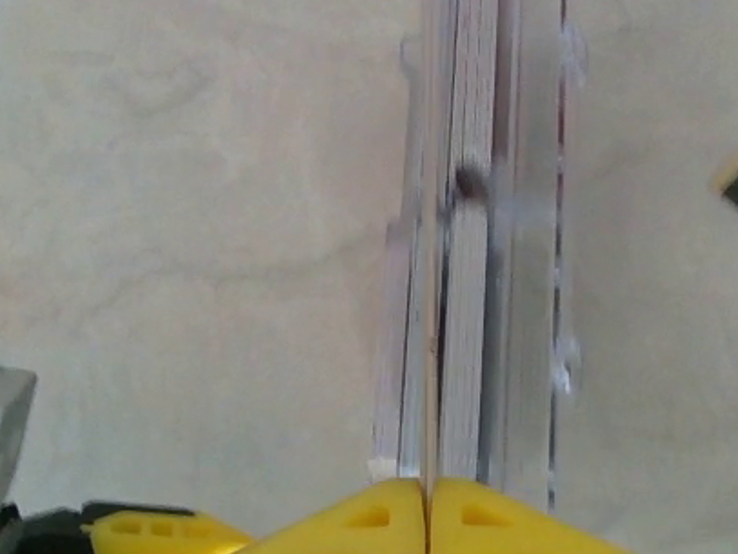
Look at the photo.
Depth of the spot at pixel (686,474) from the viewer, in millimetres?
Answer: 259 millimeters.
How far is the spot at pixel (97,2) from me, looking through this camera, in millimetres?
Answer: 500 millimeters.
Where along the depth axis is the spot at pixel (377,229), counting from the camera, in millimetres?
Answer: 347 millimeters.
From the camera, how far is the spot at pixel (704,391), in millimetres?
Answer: 260 millimeters.
